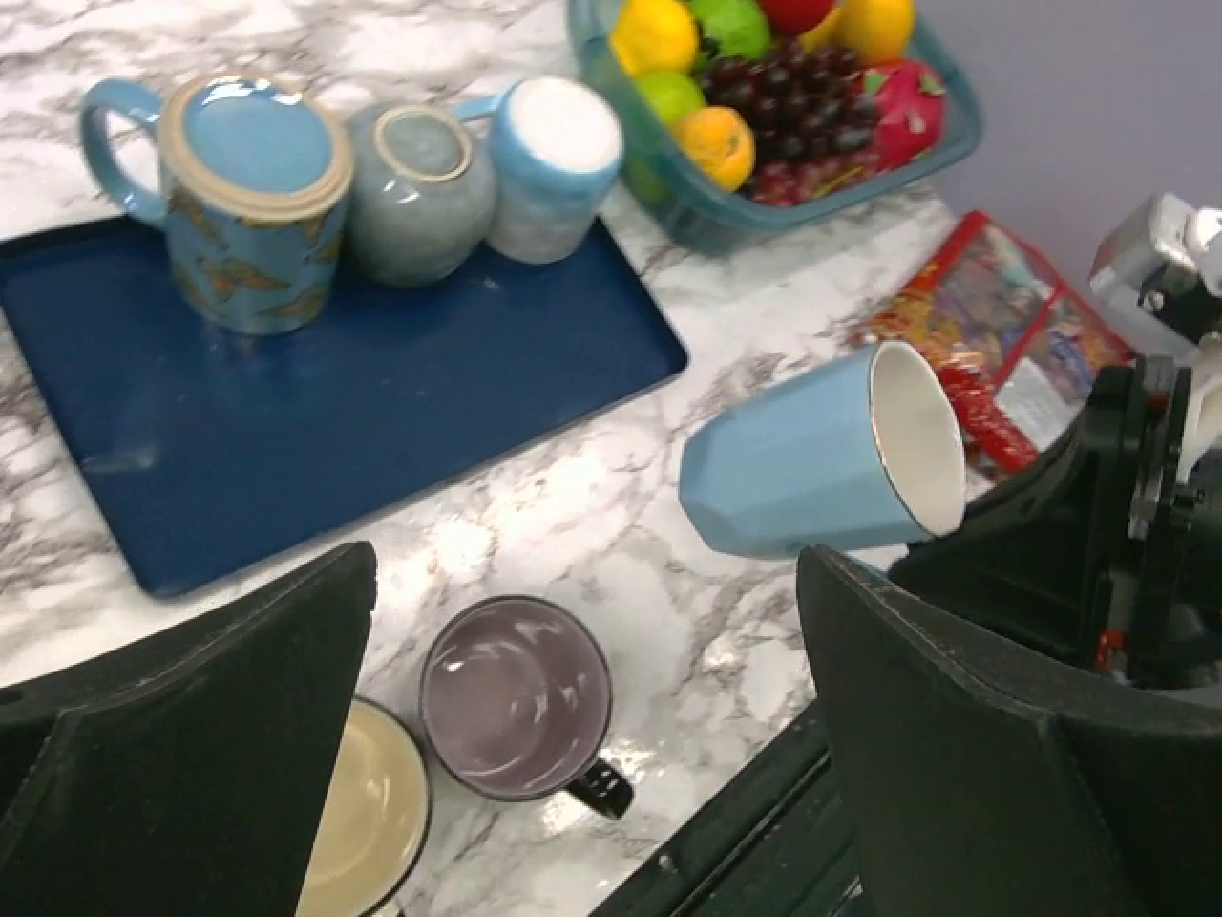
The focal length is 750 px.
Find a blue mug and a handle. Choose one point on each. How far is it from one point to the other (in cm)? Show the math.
Blue mug: at (554, 132), depth ≈ 45.0 cm
Handle: at (600, 788), depth ≈ 34.3 cm
Offset across the image ≈ 35.1 cm
Depth offset = 45.0 − 34.3 = 10.7 cm
Total distance = √(offset across the image² + depth offset²) = √(35.1² + 10.7²) = 36.7 cm
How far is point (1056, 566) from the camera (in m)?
0.282
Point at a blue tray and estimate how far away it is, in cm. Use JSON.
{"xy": [222, 447], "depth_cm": 40.2}
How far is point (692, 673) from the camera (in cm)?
46.3
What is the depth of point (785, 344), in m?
0.589
